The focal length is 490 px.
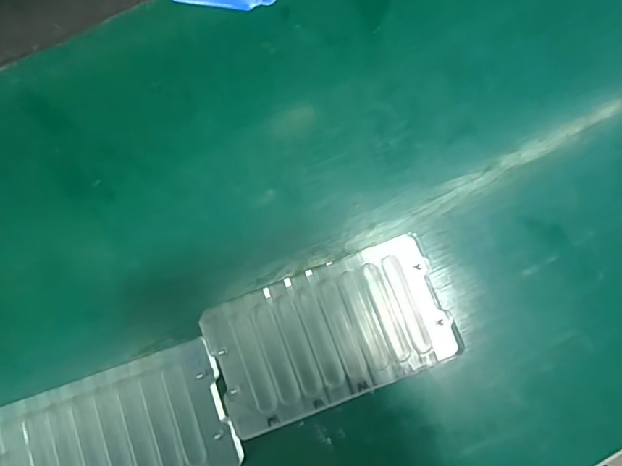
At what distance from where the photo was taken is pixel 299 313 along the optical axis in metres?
0.255

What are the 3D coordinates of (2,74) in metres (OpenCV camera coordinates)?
(-0.181, -0.093, 0.290)

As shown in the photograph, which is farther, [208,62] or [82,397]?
[208,62]

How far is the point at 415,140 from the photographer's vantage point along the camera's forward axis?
0.917 ft

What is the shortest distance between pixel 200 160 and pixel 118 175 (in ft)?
0.154

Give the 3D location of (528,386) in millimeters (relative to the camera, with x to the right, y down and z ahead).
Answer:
(114, 80, 259)

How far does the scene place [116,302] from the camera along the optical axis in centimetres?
27.0

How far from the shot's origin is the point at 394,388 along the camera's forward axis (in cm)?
25.8

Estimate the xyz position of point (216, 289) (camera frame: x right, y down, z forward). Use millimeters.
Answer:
(-51, 30, 266)

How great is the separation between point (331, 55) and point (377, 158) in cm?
6.8

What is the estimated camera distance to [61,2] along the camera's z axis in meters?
0.295

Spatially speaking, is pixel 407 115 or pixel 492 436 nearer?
pixel 492 436

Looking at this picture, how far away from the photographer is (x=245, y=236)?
27.2 cm

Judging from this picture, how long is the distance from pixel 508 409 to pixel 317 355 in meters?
0.104

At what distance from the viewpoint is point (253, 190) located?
0.277m

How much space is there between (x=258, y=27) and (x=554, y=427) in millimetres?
275

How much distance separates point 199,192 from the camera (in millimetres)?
278

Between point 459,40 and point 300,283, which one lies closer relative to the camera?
point 300,283

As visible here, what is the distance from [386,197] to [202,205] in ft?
0.336

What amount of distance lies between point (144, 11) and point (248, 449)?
25.5cm

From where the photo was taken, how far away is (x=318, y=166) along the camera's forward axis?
0.913 ft
